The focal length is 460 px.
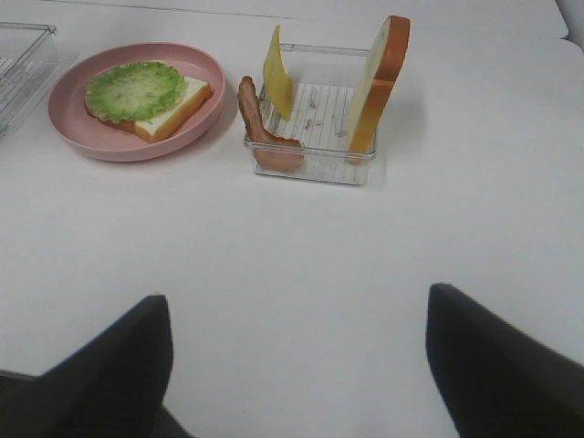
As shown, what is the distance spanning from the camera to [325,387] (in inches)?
13.58

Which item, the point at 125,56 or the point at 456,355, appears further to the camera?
the point at 125,56

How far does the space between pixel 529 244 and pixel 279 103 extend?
30.3 centimetres

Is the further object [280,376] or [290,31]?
[290,31]

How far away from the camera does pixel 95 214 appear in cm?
45.6

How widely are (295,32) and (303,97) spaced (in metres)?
0.151

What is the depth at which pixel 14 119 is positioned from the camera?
550 mm

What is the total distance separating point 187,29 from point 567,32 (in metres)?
0.554

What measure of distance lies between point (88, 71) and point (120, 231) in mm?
254

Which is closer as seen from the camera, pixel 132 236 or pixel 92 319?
pixel 92 319

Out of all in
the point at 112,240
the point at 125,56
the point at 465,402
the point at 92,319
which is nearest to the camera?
the point at 465,402

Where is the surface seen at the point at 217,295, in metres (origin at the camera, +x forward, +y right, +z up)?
(0.397, -0.065, -0.080)

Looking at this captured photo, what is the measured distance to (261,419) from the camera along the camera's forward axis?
0.332 m

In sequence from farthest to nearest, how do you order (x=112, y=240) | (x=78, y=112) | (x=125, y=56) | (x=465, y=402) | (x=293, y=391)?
(x=125, y=56), (x=78, y=112), (x=112, y=240), (x=293, y=391), (x=465, y=402)

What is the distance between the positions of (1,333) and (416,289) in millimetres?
348

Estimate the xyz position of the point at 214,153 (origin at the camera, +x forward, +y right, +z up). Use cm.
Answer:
(51.1, -8.6, 5.5)

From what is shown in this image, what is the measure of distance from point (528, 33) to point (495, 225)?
1.239ft

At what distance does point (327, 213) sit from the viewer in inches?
17.84

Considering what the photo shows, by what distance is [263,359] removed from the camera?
0.359 m

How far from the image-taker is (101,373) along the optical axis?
81 millimetres

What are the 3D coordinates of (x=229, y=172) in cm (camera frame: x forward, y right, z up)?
(49.2, -6.8, 3.3)

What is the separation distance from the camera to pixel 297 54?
57.7cm

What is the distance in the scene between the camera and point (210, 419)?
33.2cm
